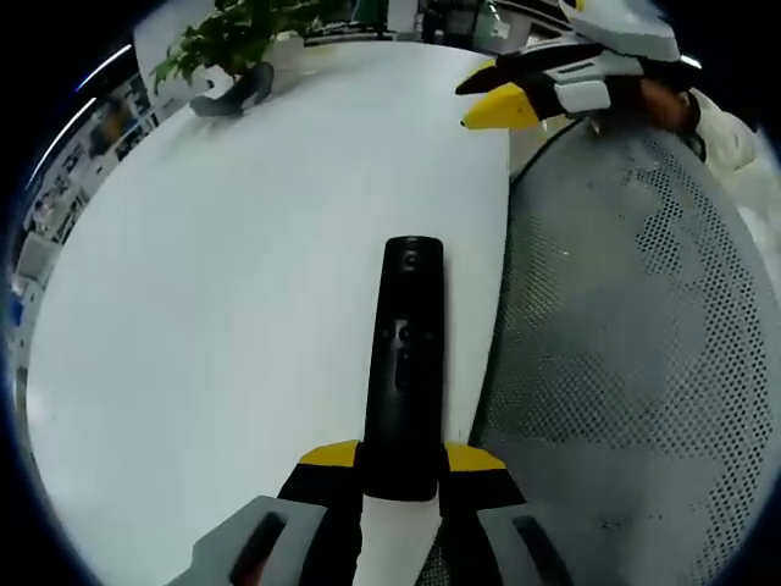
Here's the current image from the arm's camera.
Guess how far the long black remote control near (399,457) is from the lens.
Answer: 4.0 inches
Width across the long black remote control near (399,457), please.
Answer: 1.4 inches
